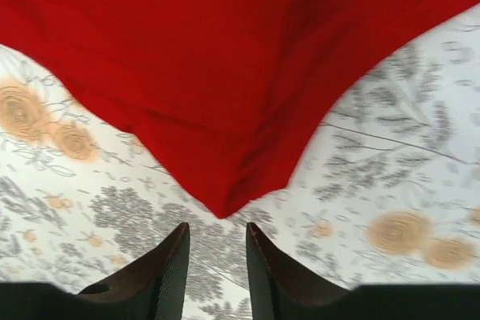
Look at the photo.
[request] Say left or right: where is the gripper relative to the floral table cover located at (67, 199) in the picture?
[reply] right
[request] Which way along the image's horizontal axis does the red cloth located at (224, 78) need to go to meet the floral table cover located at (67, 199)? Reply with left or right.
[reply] left
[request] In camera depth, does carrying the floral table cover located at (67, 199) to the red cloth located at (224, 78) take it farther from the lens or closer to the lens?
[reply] closer
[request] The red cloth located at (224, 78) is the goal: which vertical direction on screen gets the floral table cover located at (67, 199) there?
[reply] up
